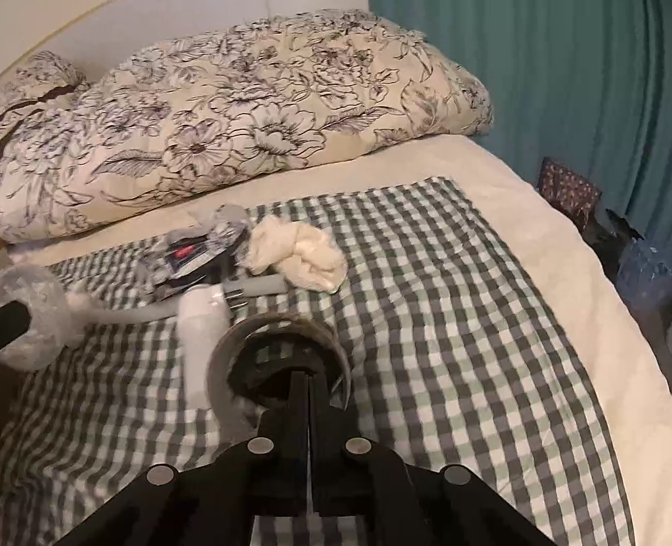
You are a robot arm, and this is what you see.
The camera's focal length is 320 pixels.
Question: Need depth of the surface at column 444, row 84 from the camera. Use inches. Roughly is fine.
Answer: 19in

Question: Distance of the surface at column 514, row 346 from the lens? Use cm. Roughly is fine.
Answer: 20cm

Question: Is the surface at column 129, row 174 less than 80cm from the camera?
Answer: yep

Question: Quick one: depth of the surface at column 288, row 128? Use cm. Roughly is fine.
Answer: 43cm

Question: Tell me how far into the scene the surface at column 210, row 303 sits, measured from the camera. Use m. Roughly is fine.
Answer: 0.23m

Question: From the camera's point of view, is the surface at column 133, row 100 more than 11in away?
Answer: yep

